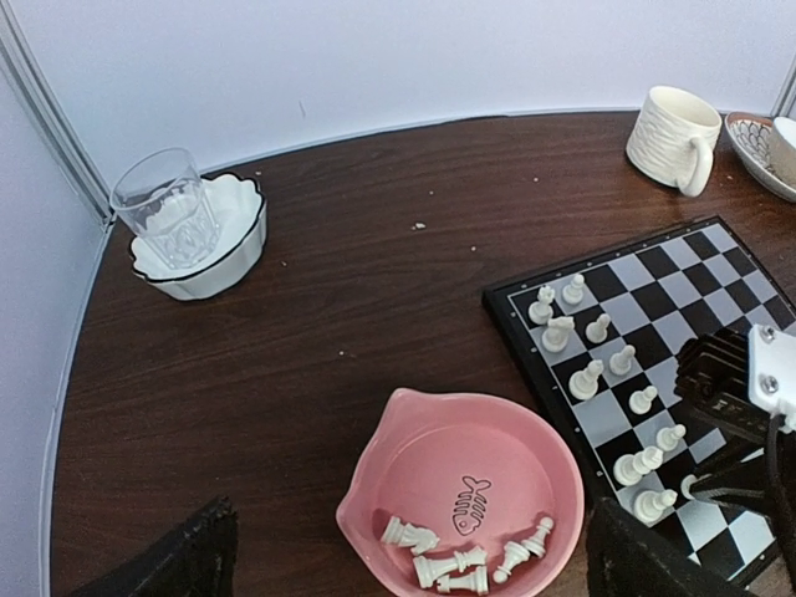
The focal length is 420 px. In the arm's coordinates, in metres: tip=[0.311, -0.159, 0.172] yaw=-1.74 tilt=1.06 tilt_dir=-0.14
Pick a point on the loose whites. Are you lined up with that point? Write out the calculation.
Loose whites: at (453, 567)
Where the gripper would land if lowered vertically: (425, 556)
Error right in the picture ≈ 0.015 m
Error up in the picture ≈ -0.007 m
Picture right, in the arm's axes = (cos(yaw), sin(yaw)) = (cos(-1.74), sin(-1.74)) = (-0.168, -0.986)
Picture up, in the arm's axes = (-sin(yaw), cos(yaw)) = (0.986, -0.168)
Move = error right × picture right + error up × picture up = 0.015 × (-0.168, -0.986) + (-0.007) × (0.986, -0.168) = (-0.009, -0.014) m
New position = tip + move = (0.311, -0.159) + (-0.009, -0.014) = (0.302, -0.173) m
Length of the move = √((-0.009)² + (-0.014)²) = 0.017 m
Lined up (within 0.02 m)? 0.017 < 0.02, so yes
